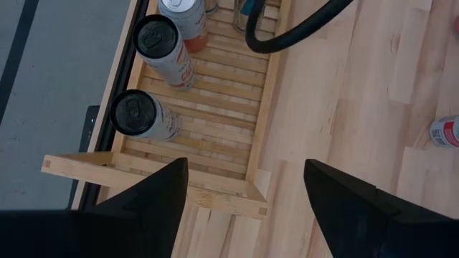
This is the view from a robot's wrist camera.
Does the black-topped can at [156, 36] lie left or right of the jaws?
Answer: Left
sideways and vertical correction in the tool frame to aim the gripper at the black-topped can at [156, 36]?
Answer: 9.9 cm to the left, then 6.7 cm up
